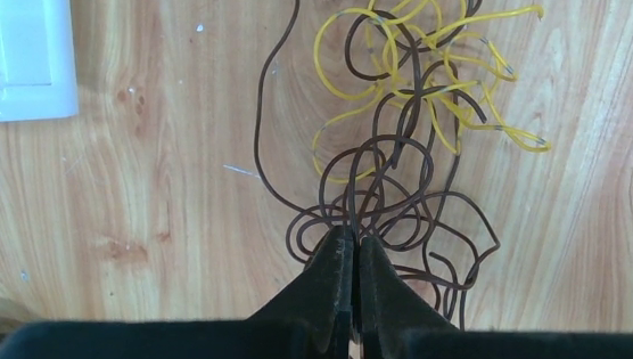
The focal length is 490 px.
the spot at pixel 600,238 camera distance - 21.0 cm
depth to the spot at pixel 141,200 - 27.6 cm
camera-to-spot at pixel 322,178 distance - 24.0 cm
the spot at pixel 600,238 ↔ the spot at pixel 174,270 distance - 22.3 cm
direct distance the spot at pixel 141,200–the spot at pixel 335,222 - 10.9 cm
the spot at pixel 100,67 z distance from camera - 25.5 cm
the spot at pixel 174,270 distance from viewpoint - 28.7 cm
